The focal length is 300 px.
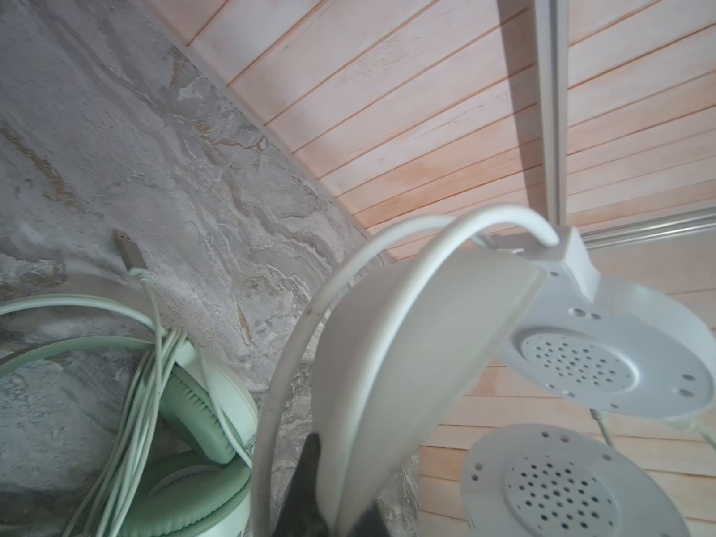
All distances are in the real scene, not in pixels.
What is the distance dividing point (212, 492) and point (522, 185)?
70.3 centimetres

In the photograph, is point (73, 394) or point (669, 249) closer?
point (73, 394)

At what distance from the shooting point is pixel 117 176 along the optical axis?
0.877 ft

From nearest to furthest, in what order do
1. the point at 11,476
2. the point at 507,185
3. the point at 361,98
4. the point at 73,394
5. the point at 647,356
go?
the point at 647,356 < the point at 11,476 < the point at 73,394 < the point at 361,98 < the point at 507,185

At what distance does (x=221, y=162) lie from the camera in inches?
14.97

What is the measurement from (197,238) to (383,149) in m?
0.369

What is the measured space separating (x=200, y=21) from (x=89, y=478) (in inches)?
18.66

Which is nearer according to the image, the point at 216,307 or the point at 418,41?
the point at 216,307

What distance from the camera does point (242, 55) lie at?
16.08 inches

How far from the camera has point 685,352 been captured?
0.128 m

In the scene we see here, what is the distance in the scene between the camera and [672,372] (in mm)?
136

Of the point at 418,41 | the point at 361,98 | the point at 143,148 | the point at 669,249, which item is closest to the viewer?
the point at 143,148

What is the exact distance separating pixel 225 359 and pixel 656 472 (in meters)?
0.815

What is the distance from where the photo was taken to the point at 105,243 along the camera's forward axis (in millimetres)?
248

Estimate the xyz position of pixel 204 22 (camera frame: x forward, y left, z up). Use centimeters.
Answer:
(37.1, 19.6, 29.1)

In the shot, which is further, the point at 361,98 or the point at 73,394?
the point at 361,98

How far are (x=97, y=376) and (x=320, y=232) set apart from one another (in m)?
0.385

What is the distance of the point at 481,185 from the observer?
656mm

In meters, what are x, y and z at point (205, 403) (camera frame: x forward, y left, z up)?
(0.213, 0.115, -0.095)

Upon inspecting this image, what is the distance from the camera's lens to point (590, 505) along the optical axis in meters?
0.187

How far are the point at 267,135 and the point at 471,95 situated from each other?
1.053ft

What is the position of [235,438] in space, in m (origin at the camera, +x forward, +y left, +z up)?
(0.226, 0.097, -0.125)

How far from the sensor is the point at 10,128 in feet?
0.679
